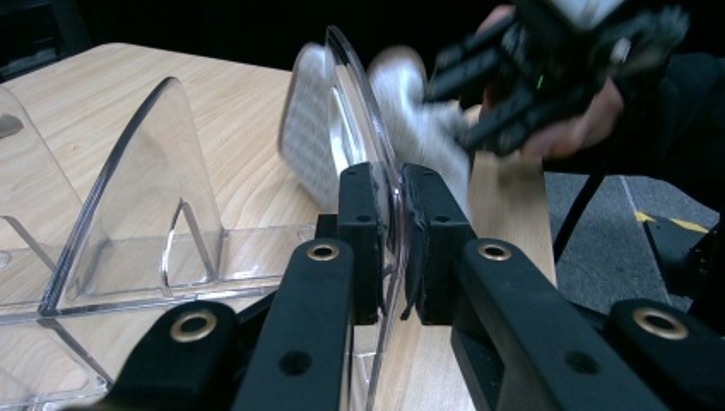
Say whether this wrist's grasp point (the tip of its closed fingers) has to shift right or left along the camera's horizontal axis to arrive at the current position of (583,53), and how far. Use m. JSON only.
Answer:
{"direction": "right", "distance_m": 0.097}

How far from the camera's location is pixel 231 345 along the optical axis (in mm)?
58

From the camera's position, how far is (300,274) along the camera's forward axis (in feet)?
0.228

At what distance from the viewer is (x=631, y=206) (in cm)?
143.6

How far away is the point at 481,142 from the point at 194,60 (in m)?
0.445

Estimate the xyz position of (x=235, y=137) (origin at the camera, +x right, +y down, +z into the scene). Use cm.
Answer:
(-12.6, -6.7, 36.5)

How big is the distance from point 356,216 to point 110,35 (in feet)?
4.984

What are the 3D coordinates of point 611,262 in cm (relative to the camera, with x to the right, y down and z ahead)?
(81.8, 18.7, 121.3)

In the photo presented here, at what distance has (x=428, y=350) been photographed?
21.1 centimetres

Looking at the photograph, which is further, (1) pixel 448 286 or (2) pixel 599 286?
(2) pixel 599 286

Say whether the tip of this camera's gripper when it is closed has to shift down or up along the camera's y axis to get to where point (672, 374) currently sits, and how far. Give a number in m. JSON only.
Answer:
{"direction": "down", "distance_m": 0.021}

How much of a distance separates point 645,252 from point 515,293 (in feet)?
4.993

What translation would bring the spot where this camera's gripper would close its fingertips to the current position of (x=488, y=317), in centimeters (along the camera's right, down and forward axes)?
(1.2, 1.7, -4.7)

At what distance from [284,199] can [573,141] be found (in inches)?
8.18

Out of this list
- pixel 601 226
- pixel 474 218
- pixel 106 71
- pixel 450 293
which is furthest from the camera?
pixel 601 226

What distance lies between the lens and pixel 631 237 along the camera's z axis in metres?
1.307

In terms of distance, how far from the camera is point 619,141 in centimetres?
26.9

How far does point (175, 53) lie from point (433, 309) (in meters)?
0.562

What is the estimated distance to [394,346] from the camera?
212 millimetres

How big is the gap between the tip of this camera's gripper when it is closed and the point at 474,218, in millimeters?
200

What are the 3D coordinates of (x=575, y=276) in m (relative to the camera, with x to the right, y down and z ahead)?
(0.672, 0.223, 1.167)

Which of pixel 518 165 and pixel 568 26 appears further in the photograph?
pixel 518 165

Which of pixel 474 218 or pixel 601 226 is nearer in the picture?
pixel 474 218

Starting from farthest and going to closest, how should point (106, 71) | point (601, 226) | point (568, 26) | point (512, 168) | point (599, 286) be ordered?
point (601, 226)
point (599, 286)
point (106, 71)
point (512, 168)
point (568, 26)

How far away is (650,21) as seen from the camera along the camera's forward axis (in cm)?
16.0

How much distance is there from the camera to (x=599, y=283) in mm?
1152

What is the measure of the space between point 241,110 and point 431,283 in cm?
37.5
